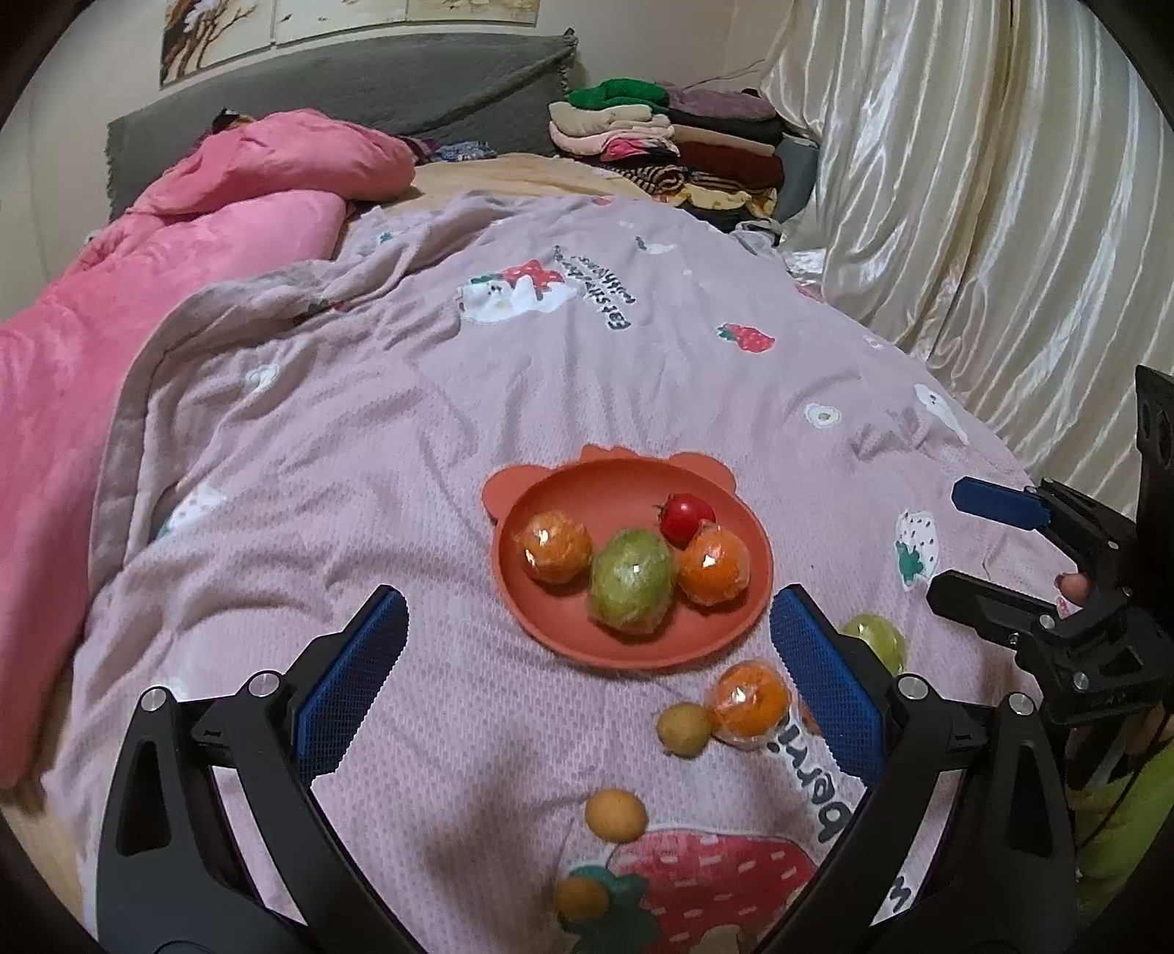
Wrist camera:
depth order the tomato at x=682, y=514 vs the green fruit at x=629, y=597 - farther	the tomato
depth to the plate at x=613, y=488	27.9 centimetres
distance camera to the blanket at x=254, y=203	38.9 centimetres
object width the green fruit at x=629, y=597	4.0 centimetres
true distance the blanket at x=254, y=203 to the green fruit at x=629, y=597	63.2 centimetres
